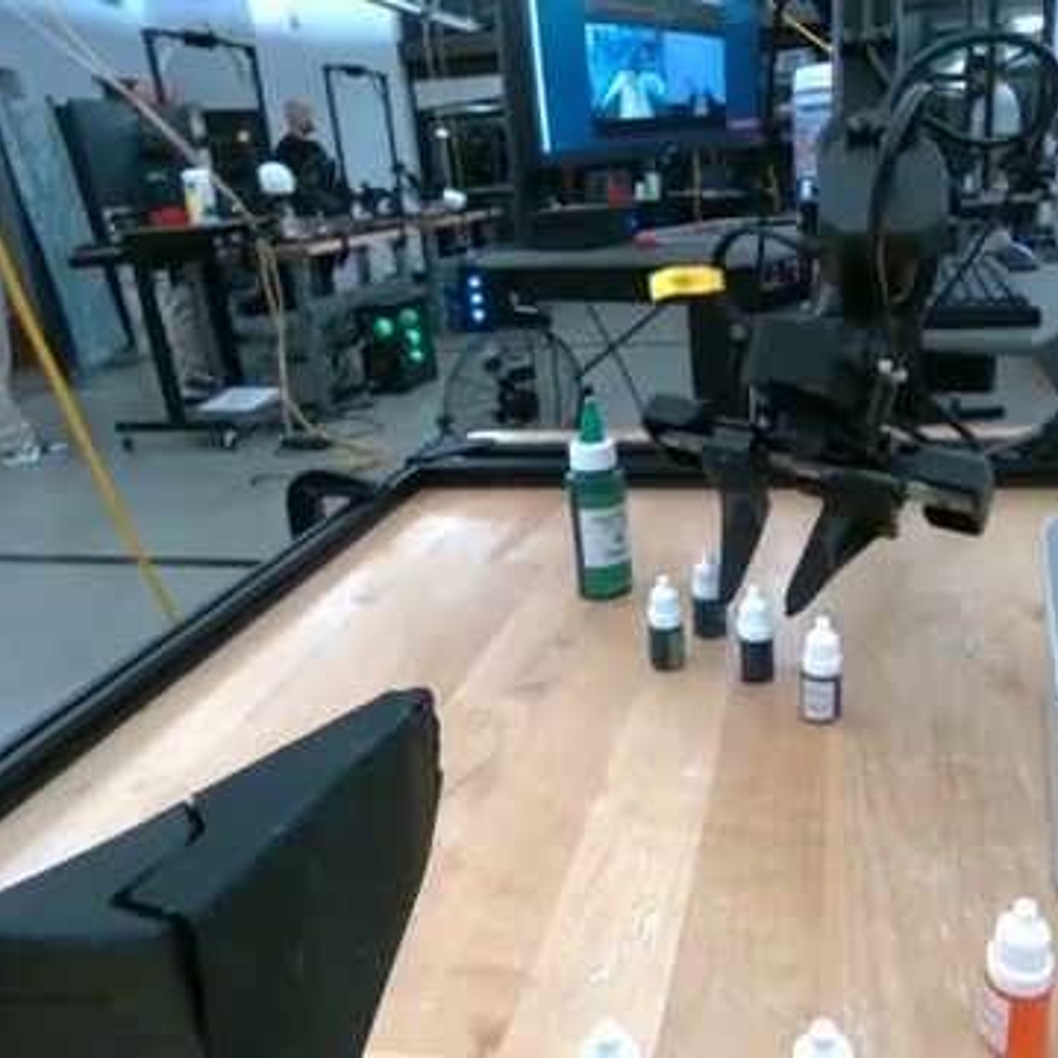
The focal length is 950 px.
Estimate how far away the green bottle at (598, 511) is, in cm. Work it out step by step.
True size: about 11.9 cm
Opposite edges: (588, 398), (606, 597)
Size in pixels = sqrt((606 - 588)^2 + (597 - 398)^2) = 200 px
Depth = focal length * true size / size in pixels = 950 * 11.9 / 200 = 56.5 cm
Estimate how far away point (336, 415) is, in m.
4.407
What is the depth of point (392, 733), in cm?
9.1
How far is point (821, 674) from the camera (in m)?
0.435
